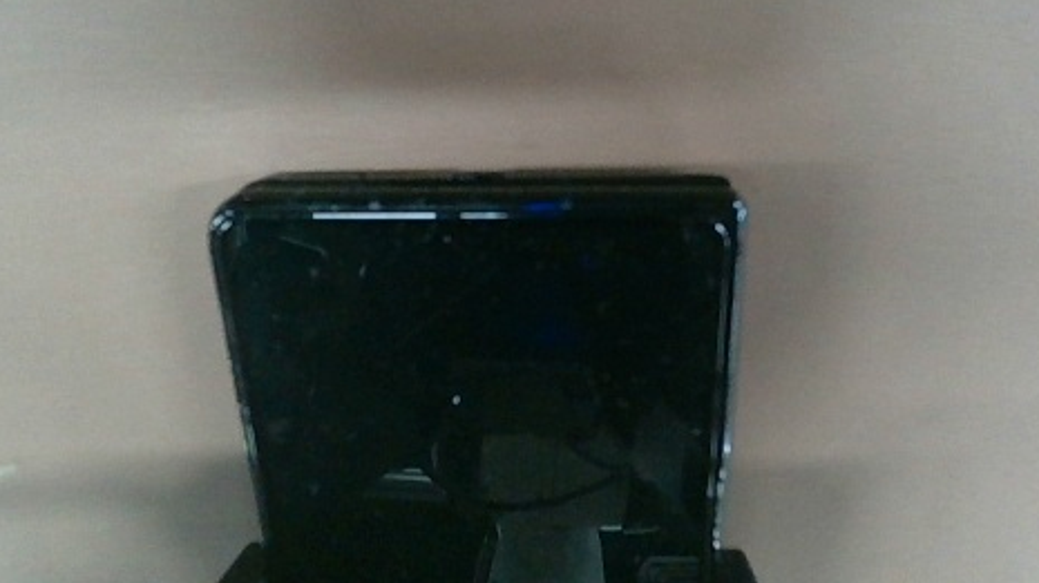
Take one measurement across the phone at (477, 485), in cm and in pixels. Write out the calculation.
Real span: about 7.0 cm
Edges: (255, 485), (720, 485)
Apparent span = 720 - 255 = 465 px
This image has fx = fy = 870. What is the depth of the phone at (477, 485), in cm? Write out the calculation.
Depth = focal length * real span / apparent span = 870 * 7.0 / 465 = 13.1 cm
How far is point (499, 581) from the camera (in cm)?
13.3
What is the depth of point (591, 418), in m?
0.126
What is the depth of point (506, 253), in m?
0.117
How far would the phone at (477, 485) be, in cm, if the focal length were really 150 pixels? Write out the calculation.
Depth = focal length * real span / apparent span = 150 * 7.0 / 465 = 2.3 cm
